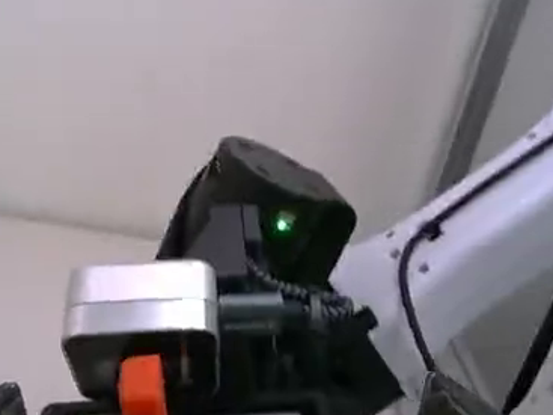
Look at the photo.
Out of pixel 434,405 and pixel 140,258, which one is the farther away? pixel 140,258
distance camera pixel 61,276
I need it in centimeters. 85.4 cm
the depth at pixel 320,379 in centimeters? 28.2 cm
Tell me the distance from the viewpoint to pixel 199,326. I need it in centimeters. 15.3 cm
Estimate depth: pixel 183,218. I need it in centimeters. 26.6 cm
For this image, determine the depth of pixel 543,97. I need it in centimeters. 88.4 cm
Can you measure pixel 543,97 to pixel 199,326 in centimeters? 85.6 cm
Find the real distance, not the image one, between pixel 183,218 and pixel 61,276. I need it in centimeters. 65.8 cm
